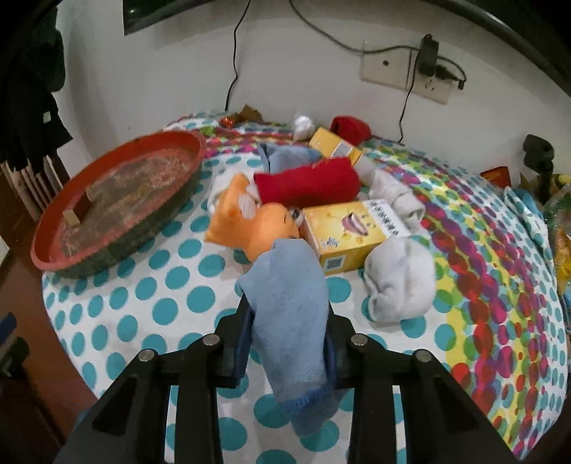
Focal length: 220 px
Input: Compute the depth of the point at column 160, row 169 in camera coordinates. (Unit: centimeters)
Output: Estimated at 30.1 cm.
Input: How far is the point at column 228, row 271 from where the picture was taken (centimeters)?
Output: 17.9 cm or so.
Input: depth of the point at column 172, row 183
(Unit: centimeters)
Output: Depth: 26.9 cm.
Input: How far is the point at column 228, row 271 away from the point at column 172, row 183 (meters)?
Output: ~0.177 m
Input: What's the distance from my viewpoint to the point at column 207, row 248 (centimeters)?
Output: About 19.5 cm from the camera.
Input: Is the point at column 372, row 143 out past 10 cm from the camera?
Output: yes
